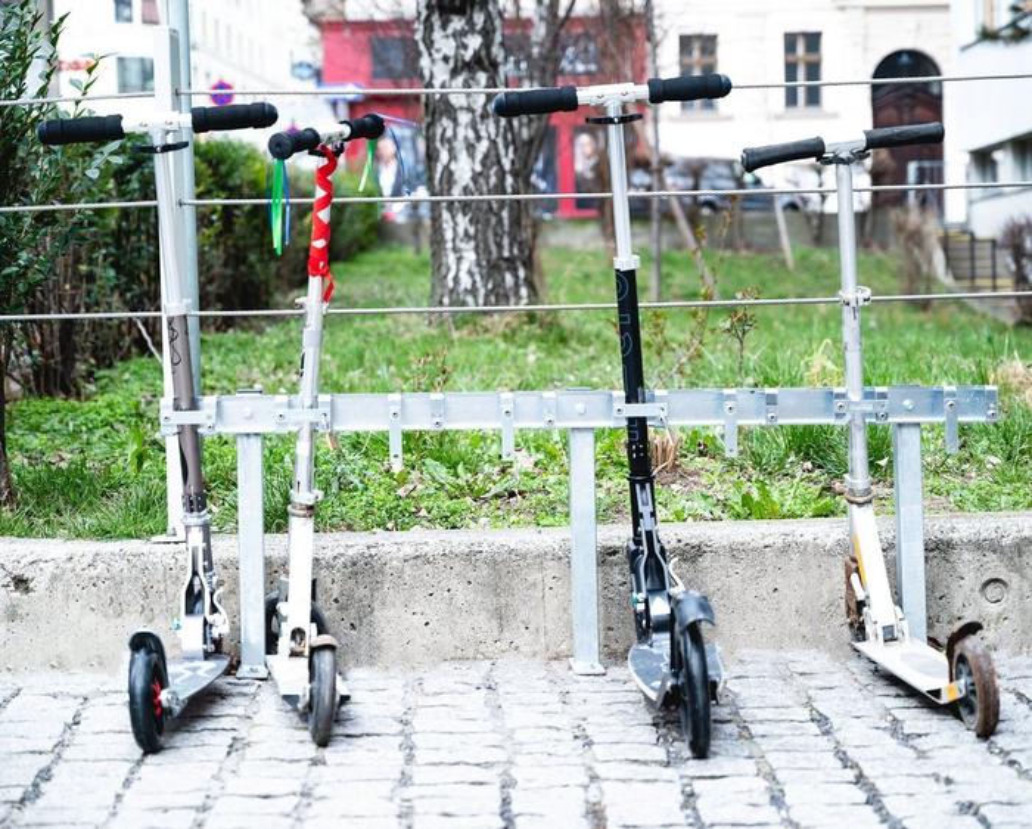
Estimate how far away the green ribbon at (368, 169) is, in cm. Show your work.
Opposite edges: (372, 140), (363, 191)
True size ≈ 14.0 cm
Apparent size = √((372 - 363)² + (191 - 140)²) = 52 px
Focal length ≈ 1590 px
Distance from the camera = focal length · true size / apparent size = 1590 · 14.0 / 52 = 428.1 cm
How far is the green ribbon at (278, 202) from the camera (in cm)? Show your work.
Opposite edges: (280, 160), (280, 256)
True size ≈ 24.7 cm
Apparent size = 256 - 160 = 96 px
Distance from the camera = focal length · true size / apparent size = 1590 · 24.7 / 96 = 409.1 cm
